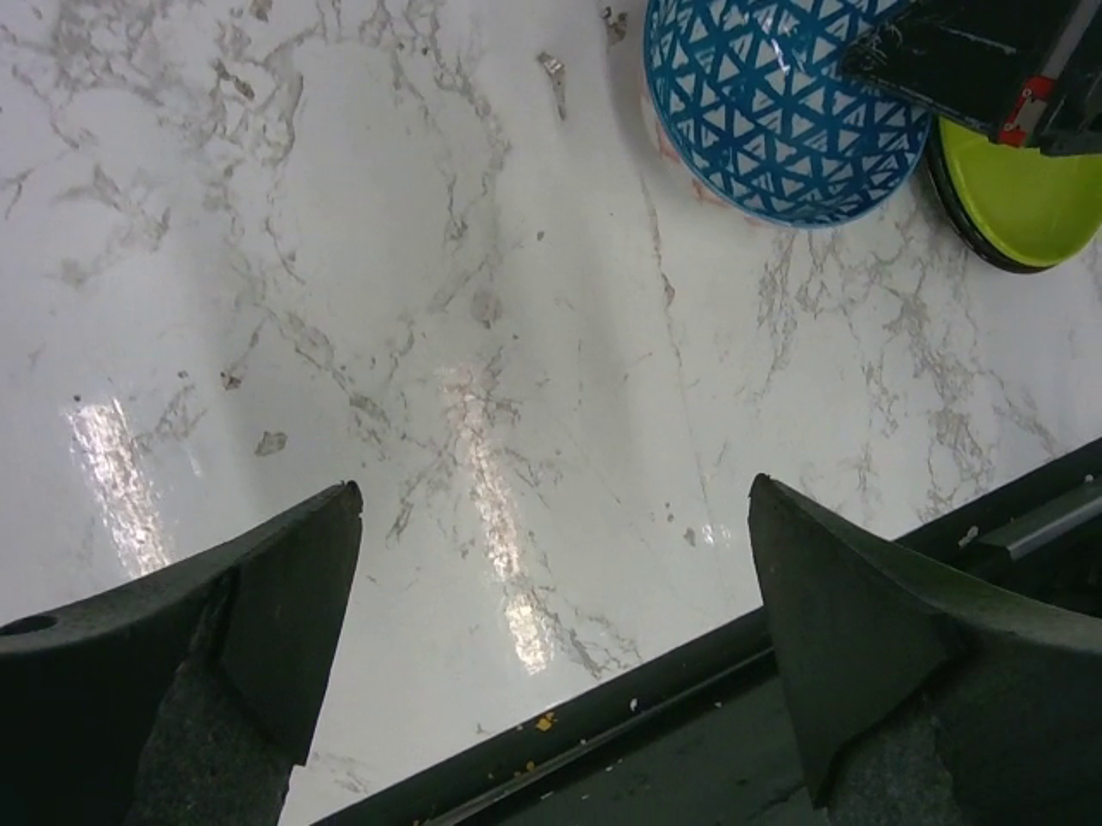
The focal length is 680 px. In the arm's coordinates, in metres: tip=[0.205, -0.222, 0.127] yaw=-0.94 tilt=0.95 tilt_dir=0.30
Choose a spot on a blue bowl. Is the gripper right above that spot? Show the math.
Blue bowl: pixel (765, 102)
Going straight down, the gripper lands at: (428, 465)
Gap right in the image ≈ 0.136 m
Gap up in the image ≈ 0.150 m
Image right, in the arm's axes = (cos(yaw), sin(yaw)) = (cos(-0.94), sin(-0.94)) = (0.590, -0.808)
Image up, in the arm's axes = (-sin(yaw), cos(yaw)) = (0.808, 0.590)
Move = gap right · image right + gap up · image up = 0.136 · (0.590, -0.808) + 0.150 · (0.808, 0.590) = (0.201, -0.021) m
New position = tip + move = (0.205, -0.222) + (0.201, -0.021) = (0.406, -0.243) m
Length of the move = √(0.201² + (-0.021)²) = 0.202 m
Lined up (within 0.02 m)? 0.202 ≥ 0.02, so no
